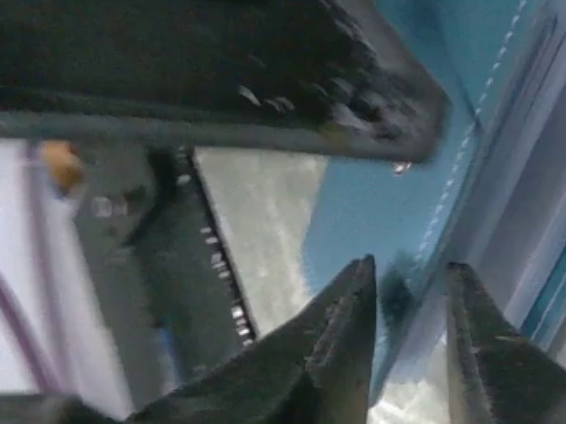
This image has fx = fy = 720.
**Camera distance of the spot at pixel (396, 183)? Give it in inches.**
5.8

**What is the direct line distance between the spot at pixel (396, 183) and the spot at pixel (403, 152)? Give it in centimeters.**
3.4

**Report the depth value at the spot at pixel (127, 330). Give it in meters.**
0.370

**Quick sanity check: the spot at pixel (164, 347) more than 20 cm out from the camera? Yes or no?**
yes

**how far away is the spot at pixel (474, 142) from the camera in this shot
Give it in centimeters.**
12.2

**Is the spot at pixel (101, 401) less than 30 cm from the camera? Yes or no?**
no

